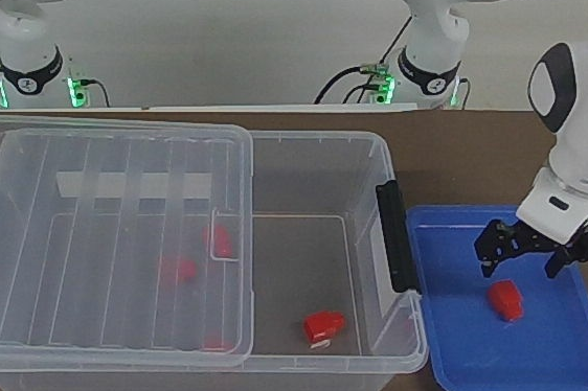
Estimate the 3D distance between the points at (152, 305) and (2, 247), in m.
0.224
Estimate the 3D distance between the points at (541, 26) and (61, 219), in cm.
161.4
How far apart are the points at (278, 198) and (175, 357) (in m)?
0.452
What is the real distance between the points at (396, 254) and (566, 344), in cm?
33.5
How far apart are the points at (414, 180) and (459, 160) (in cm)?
9.9
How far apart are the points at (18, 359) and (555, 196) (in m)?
0.647
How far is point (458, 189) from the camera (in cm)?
113.8
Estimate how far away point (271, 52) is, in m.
1.918
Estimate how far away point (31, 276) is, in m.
0.817
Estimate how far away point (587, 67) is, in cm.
69.4
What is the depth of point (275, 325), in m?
0.980
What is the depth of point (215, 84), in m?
2.001
